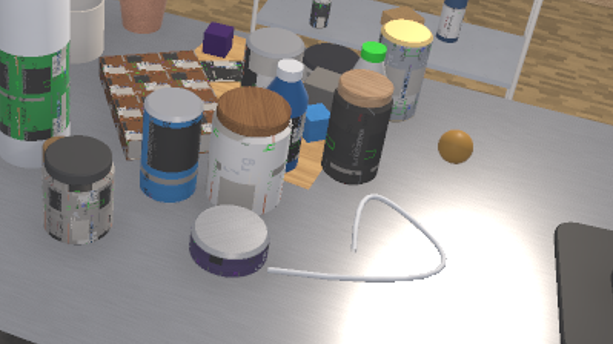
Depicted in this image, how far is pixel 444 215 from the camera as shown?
45.72 inches

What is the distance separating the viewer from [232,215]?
1.050 metres

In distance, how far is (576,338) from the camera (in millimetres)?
1022

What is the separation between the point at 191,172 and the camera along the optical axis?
3.569 feet

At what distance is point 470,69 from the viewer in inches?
107.32

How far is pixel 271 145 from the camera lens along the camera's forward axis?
1044 millimetres

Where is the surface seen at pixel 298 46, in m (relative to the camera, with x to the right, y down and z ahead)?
(-0.010, -0.156, 1.206)

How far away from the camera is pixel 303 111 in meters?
1.137

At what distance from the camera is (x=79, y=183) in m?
0.973

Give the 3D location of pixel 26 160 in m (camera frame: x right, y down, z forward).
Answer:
(-0.327, -0.012, 1.108)

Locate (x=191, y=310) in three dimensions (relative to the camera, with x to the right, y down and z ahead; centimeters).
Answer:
(-11.6, 14.0, 97.9)

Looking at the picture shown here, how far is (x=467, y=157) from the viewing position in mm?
1227
